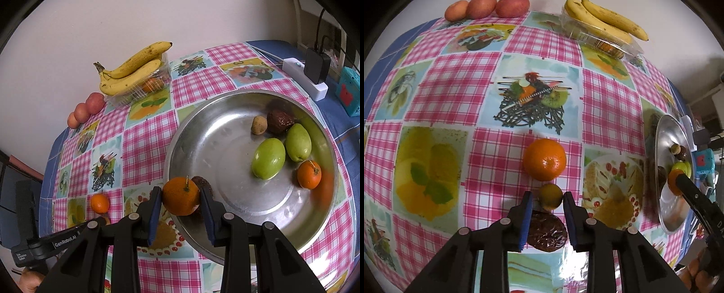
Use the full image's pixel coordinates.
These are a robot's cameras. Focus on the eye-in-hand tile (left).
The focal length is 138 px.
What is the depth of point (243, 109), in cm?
19.1
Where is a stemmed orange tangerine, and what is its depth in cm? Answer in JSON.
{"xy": [181, 195], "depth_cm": 10.5}
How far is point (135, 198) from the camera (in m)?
0.213
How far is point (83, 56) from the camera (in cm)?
29.5
